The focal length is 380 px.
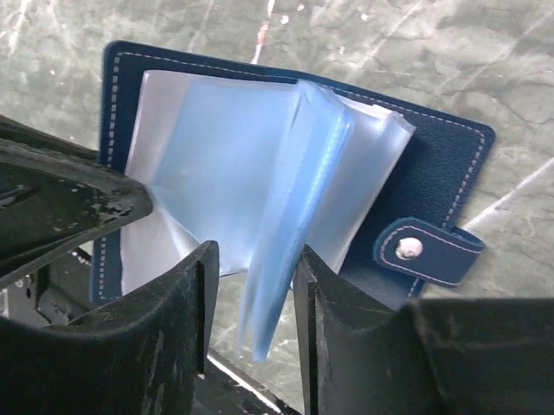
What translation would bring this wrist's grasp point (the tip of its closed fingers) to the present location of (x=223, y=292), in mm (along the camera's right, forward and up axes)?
(-23, 75, -33)

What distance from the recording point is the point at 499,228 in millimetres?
148

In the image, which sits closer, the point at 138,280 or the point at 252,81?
the point at 252,81

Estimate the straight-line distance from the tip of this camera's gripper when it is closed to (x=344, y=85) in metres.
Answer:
0.079

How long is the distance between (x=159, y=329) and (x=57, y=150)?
76 millimetres

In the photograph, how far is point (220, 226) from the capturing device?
13.8cm

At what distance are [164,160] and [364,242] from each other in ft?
0.298

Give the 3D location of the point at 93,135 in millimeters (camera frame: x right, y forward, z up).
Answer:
(-121, 244, 48)

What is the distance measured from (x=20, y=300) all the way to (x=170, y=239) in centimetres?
28.0

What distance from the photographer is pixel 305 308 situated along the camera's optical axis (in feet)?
0.301

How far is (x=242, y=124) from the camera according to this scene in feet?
0.411

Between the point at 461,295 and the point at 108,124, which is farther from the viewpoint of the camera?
the point at 461,295

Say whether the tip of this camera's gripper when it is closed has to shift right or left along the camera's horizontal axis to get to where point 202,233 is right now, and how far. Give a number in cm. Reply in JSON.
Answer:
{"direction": "left", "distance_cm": 1.9}

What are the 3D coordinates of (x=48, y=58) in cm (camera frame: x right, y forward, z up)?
(-15.3, 24.7, 10.0)

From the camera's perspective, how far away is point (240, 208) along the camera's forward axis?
0.447 ft

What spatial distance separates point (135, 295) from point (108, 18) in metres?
0.189

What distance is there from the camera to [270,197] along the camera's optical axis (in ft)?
0.437

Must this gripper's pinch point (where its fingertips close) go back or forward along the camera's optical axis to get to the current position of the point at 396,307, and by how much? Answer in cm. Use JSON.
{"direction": "forward", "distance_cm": 2.1}

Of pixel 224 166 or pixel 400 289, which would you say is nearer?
pixel 224 166

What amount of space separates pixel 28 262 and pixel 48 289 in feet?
0.753

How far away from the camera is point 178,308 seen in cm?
8.8

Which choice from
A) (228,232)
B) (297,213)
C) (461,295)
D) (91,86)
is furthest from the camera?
(91,86)

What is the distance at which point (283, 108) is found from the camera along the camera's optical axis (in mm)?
126

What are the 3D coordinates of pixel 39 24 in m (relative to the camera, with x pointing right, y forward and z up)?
(-0.158, 0.244, 0.122)

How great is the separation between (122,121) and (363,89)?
9.6 centimetres

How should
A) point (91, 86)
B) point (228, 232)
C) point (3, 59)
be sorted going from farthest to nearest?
point (3, 59), point (91, 86), point (228, 232)

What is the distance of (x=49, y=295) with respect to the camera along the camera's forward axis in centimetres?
31.0
